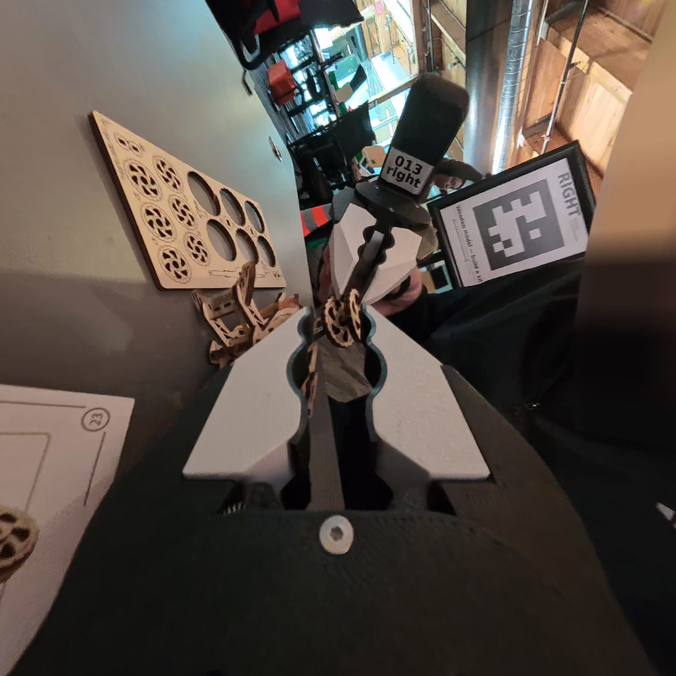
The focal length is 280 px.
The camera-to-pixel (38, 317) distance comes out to 9.7 centimetres.
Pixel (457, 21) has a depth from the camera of 480.2 centimetres.
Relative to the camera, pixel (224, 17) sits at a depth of 136.1 centimetres.
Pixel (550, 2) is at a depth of 288.6 centimetres.
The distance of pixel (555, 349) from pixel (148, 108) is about 40.9 centimetres.
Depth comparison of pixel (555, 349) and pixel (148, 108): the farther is pixel (555, 349).
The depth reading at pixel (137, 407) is 11.9 centimetres.
